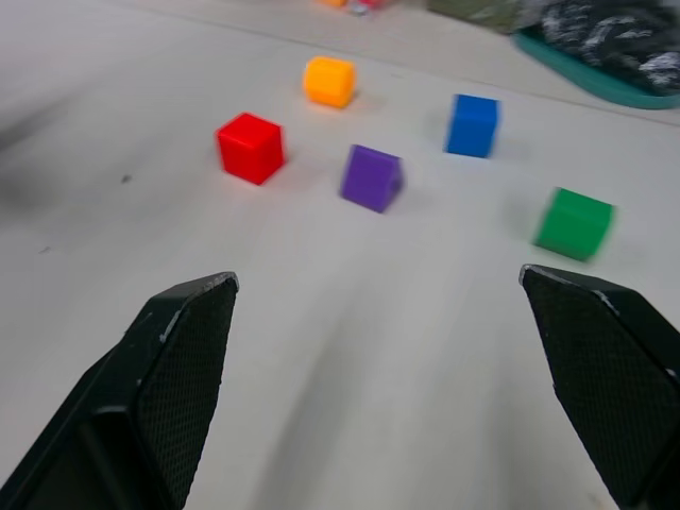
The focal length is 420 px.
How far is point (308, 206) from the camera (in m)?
0.243
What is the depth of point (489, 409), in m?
0.155
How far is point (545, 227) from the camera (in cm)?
21.6
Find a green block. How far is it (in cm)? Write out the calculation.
Pixel: (574, 222)
Opposite edges: (564, 255), (586, 195)
Span in pixels = √((586 − 564)² + (255 − 195)²) = 64 px
True span ≈ 3.2 cm
Distance from the camera = focal length × true span / span in pixels = 420 × 3.2 / 64 = 21.0 cm
